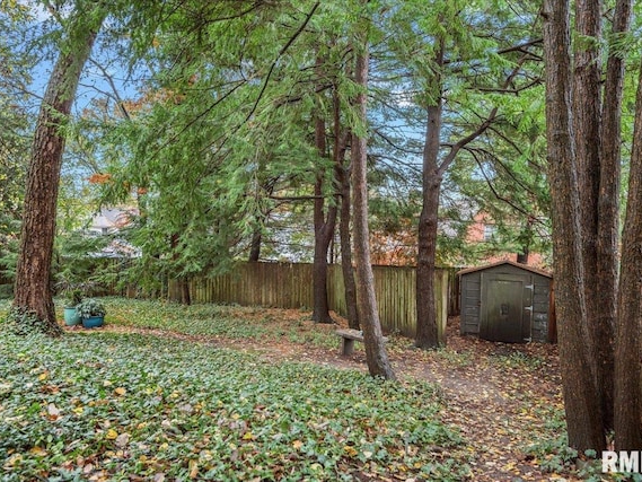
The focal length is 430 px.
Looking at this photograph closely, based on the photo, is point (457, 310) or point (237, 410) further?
point (457, 310)

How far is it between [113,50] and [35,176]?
2.49 metres

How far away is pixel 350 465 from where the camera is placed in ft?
9.93

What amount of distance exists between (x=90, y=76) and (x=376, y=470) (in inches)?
377

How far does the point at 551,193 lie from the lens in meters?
3.46

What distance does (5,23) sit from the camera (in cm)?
930

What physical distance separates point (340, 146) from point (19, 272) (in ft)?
19.6

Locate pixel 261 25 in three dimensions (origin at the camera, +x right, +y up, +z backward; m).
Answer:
(-0.56, 2.04, -4.12)

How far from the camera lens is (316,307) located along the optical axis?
1112cm

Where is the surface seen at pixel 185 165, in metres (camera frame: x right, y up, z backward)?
(-1.75, 0.98, -5.65)

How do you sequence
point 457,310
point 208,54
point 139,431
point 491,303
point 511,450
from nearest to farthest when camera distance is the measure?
point 139,431 < point 511,450 < point 208,54 < point 491,303 < point 457,310

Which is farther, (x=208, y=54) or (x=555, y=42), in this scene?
(x=208, y=54)

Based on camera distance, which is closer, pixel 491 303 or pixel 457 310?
pixel 491 303

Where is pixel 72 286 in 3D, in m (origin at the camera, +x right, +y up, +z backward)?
(-6.18, -1.13, -10.97)

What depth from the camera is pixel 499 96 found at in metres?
6.17

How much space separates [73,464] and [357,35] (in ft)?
15.3

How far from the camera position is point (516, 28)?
24.7 ft

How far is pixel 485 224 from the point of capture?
441 inches

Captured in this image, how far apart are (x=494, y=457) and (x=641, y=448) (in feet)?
3.46

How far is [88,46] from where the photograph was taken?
19.4 ft

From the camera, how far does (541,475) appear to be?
10.4 feet

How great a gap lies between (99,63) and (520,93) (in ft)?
22.0

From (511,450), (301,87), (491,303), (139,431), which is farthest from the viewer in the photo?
(491,303)
